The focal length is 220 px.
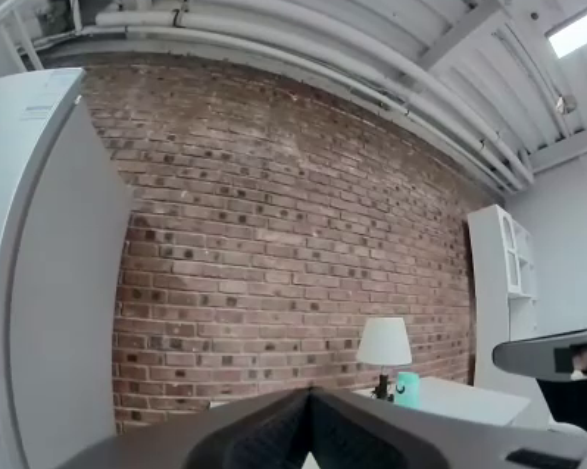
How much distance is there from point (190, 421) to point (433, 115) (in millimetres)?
1943

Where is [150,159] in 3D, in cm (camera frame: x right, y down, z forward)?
(-60.2, -34.0, 87.3)

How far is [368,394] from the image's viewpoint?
0.787 m

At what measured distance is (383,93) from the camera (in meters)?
1.406

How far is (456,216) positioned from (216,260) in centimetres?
176.7

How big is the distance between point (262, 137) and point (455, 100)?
1327 mm

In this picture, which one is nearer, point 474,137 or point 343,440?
point 343,440

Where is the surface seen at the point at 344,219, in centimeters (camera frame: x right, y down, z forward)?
(25.8, -7.9, 111.6)

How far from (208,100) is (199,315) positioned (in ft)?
3.380

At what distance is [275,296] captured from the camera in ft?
2.875

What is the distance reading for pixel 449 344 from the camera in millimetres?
1147

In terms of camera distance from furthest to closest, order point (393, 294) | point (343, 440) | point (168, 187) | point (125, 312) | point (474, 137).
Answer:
point (474, 137) > point (393, 294) > point (168, 187) > point (125, 312) > point (343, 440)

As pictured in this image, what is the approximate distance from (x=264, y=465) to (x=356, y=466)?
36mm

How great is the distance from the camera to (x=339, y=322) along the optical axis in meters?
0.933

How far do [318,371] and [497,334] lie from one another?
1.299 meters

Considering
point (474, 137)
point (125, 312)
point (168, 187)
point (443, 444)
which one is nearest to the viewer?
point (443, 444)

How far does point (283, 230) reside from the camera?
0.980 m

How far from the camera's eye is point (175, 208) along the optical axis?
85.1 cm

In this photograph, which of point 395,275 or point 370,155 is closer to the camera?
point 395,275

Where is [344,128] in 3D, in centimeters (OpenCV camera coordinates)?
(30.7, -66.3, 133.7)

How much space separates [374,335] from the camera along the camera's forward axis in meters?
0.693

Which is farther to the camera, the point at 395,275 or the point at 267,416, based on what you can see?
the point at 395,275

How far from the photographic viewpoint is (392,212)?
1.263 meters
